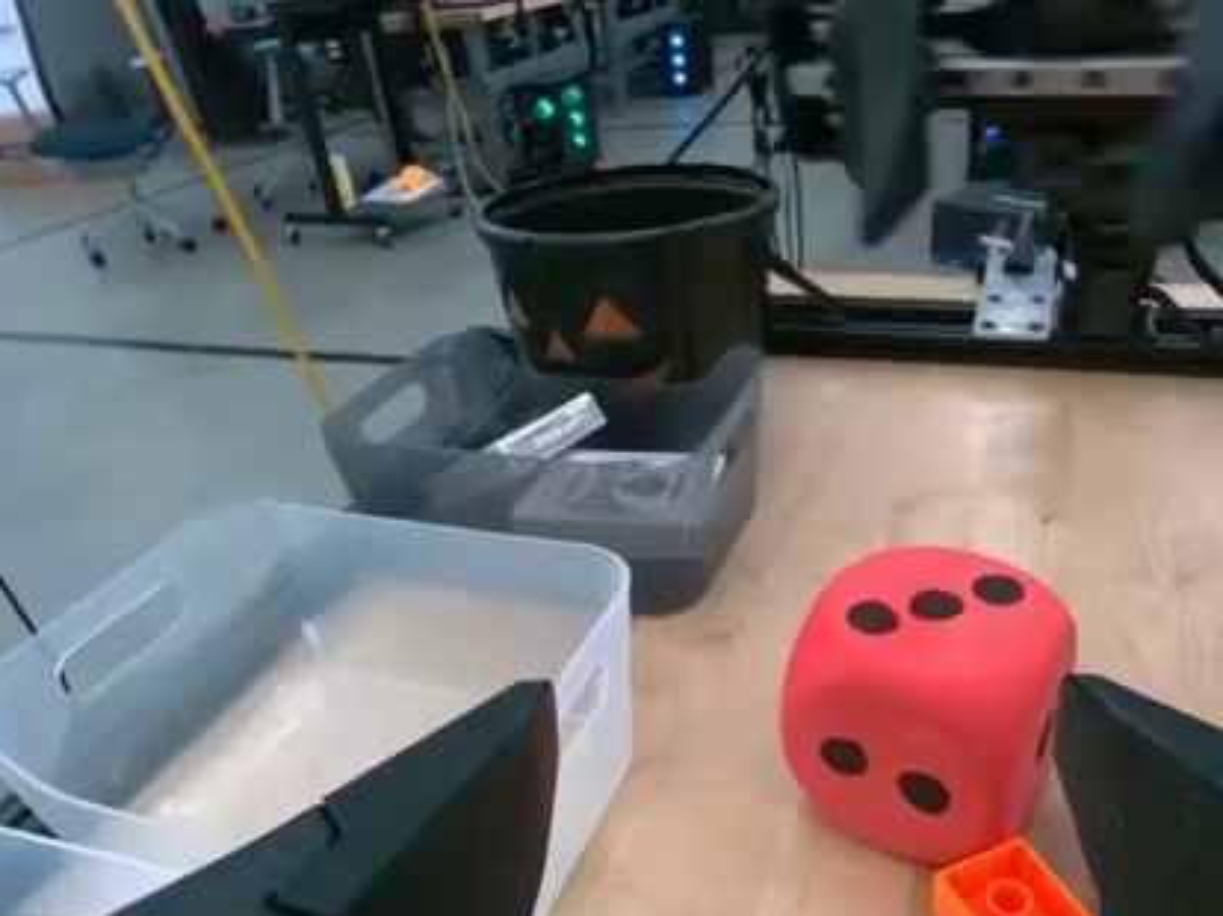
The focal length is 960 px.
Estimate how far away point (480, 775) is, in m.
0.081
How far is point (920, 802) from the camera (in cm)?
30.1
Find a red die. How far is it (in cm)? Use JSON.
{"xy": [934, 645], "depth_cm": 29.3}
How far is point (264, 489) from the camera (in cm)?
231.1
